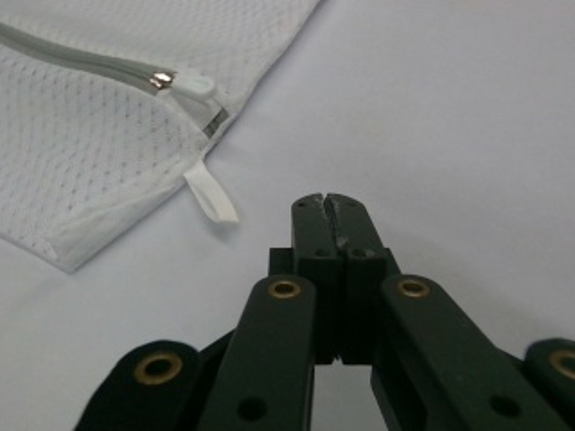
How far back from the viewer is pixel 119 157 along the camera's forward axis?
183 mm

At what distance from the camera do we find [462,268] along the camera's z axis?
131 mm

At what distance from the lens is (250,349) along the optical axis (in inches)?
2.26

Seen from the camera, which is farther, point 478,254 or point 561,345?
point 478,254

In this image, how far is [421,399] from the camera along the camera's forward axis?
0.06 metres

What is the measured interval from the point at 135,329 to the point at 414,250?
0.10m

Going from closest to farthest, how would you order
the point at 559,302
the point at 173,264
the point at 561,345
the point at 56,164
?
1. the point at 561,345
2. the point at 559,302
3. the point at 173,264
4. the point at 56,164

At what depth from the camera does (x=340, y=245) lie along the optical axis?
0.08m

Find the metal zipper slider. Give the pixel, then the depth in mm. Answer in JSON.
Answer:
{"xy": [162, 81], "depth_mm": 200}

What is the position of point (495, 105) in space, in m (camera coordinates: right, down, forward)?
(0.094, -0.050, 0.172)

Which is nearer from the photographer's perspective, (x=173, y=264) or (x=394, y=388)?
(x=394, y=388)

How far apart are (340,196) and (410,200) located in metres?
0.06

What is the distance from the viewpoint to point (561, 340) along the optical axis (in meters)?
0.06

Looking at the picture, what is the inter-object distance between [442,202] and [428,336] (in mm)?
98

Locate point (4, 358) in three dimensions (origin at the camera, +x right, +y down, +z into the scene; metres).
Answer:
(-0.098, 0.049, 0.138)

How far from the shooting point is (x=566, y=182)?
0.14 meters

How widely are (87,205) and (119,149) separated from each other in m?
0.03

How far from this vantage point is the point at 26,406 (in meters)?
0.13
